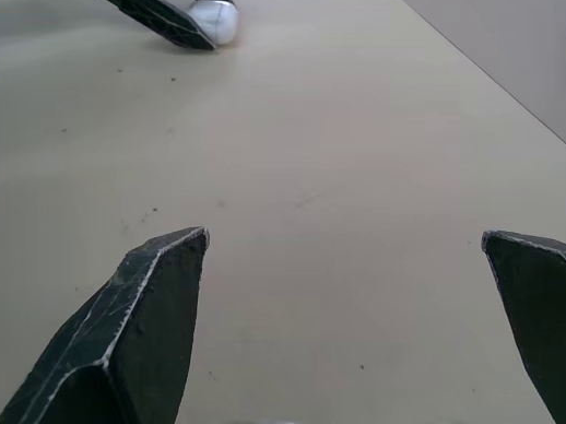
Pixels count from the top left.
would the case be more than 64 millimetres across Nope.
